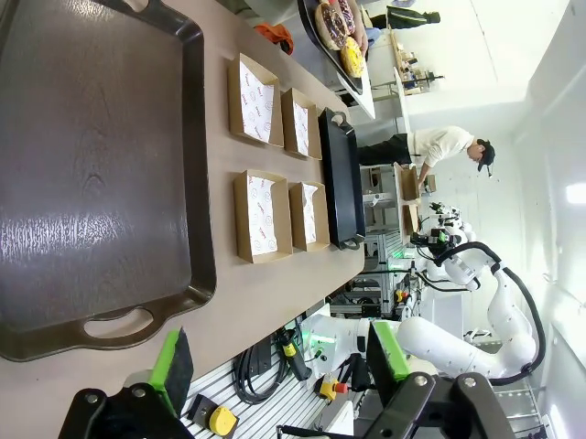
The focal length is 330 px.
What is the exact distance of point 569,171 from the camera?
87.72 inches

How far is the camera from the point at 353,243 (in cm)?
101.7

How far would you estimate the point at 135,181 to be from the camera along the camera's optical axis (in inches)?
13.21

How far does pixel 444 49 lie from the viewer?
148.60 inches

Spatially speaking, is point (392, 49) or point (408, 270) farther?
point (392, 49)

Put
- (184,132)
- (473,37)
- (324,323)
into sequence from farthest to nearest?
(473,37), (324,323), (184,132)

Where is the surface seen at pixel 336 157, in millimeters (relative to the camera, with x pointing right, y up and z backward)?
(127, 189, -930)

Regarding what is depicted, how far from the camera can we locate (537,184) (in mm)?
3047

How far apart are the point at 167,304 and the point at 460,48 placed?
4.774 metres

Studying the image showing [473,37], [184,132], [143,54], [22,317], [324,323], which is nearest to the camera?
[22,317]

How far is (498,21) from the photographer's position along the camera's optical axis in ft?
10.775

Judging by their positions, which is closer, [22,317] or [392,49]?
[22,317]

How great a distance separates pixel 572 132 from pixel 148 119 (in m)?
3.121

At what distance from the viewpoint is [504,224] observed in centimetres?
366.1

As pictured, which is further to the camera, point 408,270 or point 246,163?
point 408,270

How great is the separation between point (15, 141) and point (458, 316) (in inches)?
99.62

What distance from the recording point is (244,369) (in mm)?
705

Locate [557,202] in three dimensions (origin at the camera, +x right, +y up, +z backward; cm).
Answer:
(266.6, 21.5, -257.7)

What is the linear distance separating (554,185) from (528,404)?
7.978 feet

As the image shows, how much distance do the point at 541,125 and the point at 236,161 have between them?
3565 millimetres

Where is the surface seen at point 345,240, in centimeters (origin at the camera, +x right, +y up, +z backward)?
(15.6, -5.0, -95.8)

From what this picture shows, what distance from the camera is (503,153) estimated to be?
3710mm

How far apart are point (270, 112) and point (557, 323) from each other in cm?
372.2
